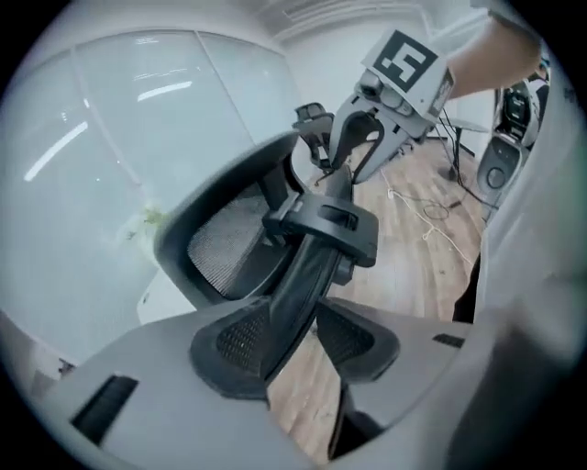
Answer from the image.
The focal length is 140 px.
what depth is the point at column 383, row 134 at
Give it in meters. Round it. ~0.13 m
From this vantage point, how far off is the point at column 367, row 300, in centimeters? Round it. ~77 cm
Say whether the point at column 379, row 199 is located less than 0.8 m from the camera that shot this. no
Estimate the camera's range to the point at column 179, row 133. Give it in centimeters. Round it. ~60 cm
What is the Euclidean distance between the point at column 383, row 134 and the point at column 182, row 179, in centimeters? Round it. ~98 cm
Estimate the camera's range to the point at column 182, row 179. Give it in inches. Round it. ~27 in
